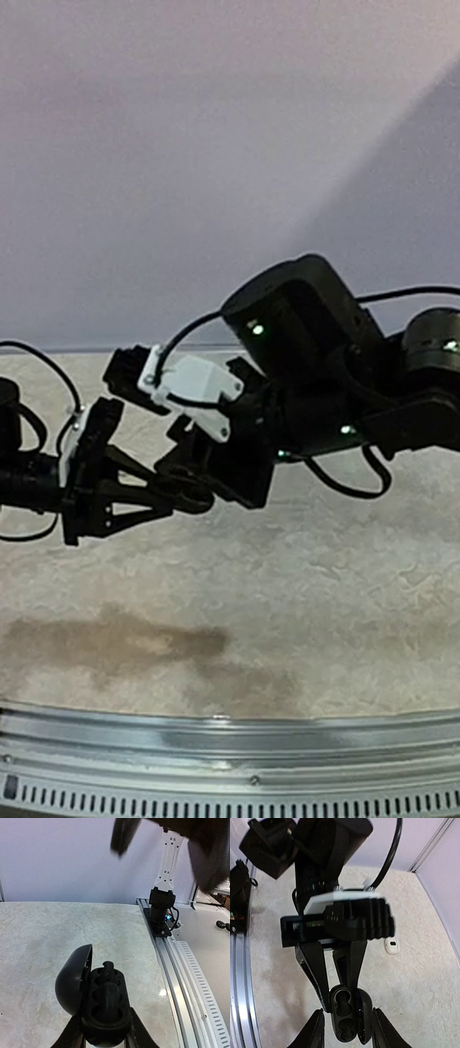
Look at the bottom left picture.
[INFO] camera-nearest of the black charging case @ (106, 1002) and the black earbud @ (110, 967): black charging case
[INFO] depth difference (pixel (175, 928) farther than pixel (58, 961)) (centimeters): 18.3
[INFO] distance the black earbud @ (110, 967) to the metal rail @ (182, 975) (centimeters): 35.7
[INFO] Euclidean distance pixel (124, 856) to the black charging case @ (106, 1002) (centimeters): 70.3
[INFO] the metal rail @ (182, 975) camera distance (centimeters): 39.8
